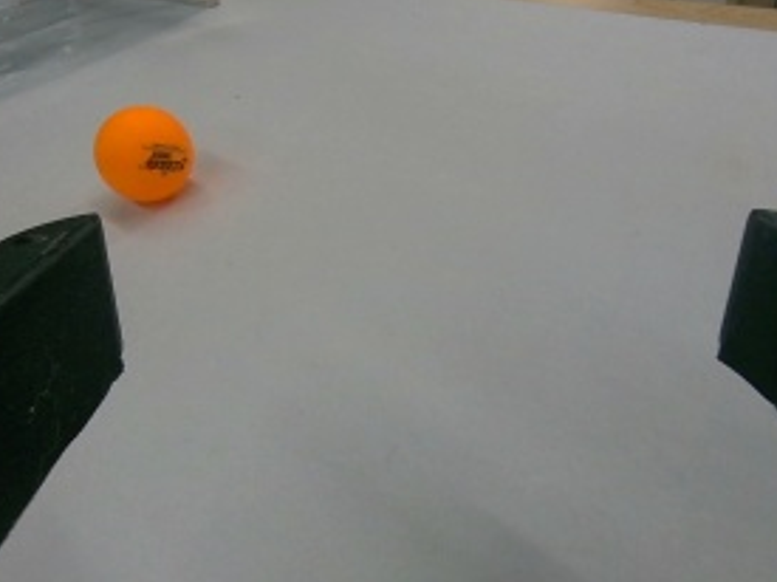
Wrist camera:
Across, is the ball bigger than 9 cm? Reply YES or NO. NO.
What's the camera's distance to the ball? Reply in plain English. About 24.7 cm from the camera.
